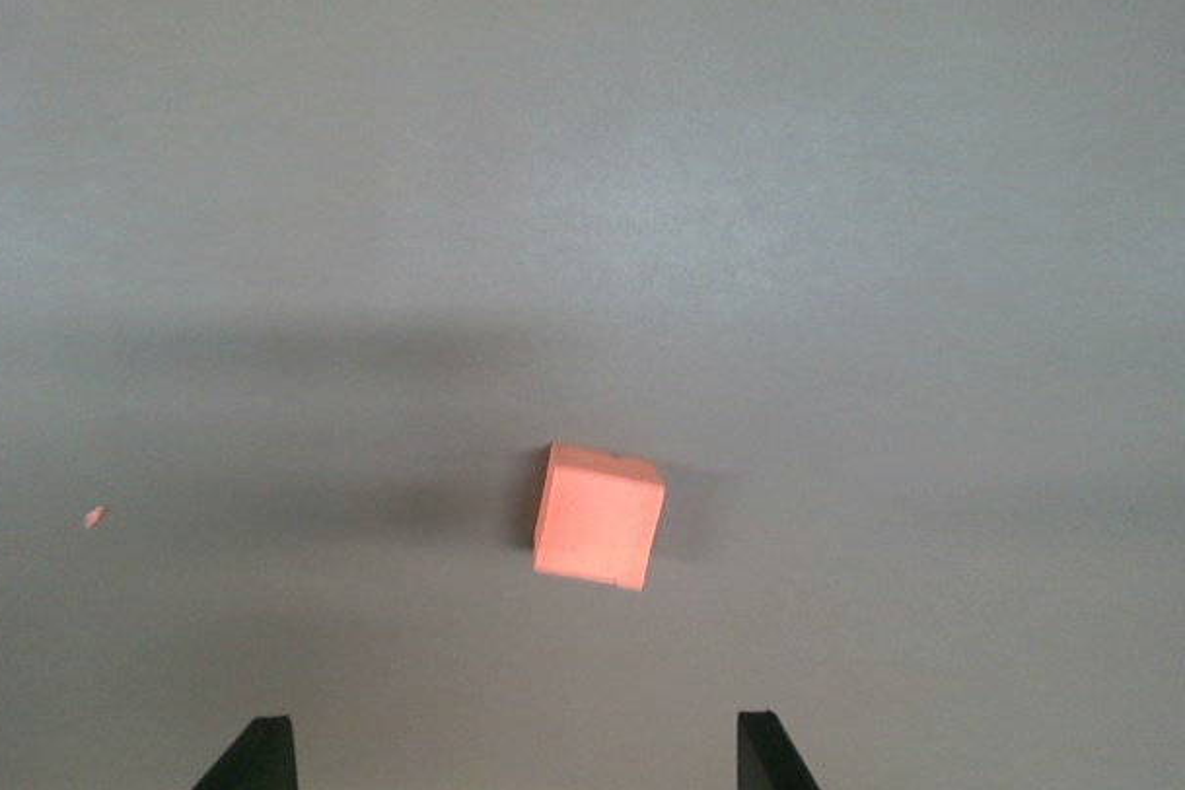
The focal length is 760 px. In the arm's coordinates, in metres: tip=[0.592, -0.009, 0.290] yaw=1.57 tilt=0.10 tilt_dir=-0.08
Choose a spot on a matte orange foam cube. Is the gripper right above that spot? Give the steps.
Matte orange foam cube: pixel (604, 499)
Where the gripper would land: (547, 460)
Offset right in the image ~ 0.030 m
Offset up in the image ~ -0.016 m
Image right, in the arm's axes = (cos(yaw), sin(yaw)) = (cos(1.57), sin(1.57)) = (0.001, 1.000)
Image up, in the arm's axes = (-sin(yaw), cos(yaw)) = (-1.000, 0.001)
Move = offset right * image right + offset up * image up = 0.030 * (0.001, 1.000) + (-0.016) * (-1.000, 0.001) = (0.016, 0.030) m
New position = tip + move = (0.592, -0.009) + (0.016, 0.030) = (0.608, 0.021) m
Distance to move = sqrt(0.016**2 + 0.030**2) = 0.034 m
Lined up (within 0.02 m)? 0.034 >= 0.02, so no
